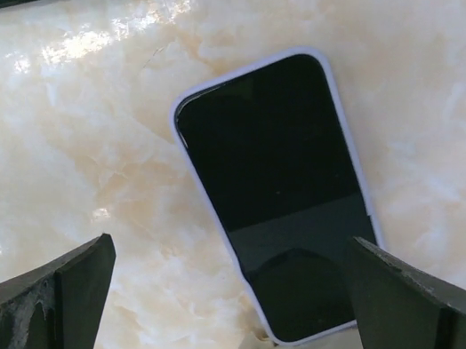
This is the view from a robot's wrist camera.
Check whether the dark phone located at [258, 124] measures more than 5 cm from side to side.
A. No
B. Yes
B. Yes
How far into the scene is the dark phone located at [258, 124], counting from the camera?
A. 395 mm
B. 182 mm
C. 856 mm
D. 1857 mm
B. 182 mm
